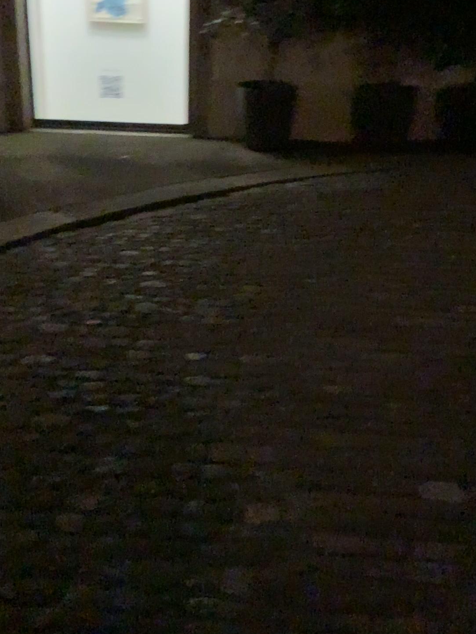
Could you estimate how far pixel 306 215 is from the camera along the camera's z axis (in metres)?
4.52

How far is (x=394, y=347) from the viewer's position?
9.32ft

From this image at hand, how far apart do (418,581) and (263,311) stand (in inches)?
63.4

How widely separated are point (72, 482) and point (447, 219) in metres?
3.17

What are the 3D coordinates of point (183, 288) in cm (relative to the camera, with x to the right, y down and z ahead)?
(-26, -14, 340)

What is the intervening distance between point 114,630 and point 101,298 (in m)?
1.88

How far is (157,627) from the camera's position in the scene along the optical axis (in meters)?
1.63

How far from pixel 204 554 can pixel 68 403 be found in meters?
0.88

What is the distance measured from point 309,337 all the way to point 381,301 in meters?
0.52

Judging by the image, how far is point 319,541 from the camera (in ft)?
6.12

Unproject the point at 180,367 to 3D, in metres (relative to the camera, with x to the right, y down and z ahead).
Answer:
(-0.22, 0.19, 2.71)

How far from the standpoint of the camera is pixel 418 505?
198 cm

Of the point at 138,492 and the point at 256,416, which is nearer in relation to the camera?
the point at 138,492

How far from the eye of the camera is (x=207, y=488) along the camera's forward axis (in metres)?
2.07

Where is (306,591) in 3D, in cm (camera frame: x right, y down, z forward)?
(16, 66, 172)

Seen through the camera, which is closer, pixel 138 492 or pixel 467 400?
pixel 138 492

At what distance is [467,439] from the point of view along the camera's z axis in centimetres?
226

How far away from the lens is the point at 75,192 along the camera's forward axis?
4888 mm

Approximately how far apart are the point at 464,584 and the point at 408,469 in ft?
1.46

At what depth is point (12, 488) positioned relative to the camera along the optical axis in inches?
81.8
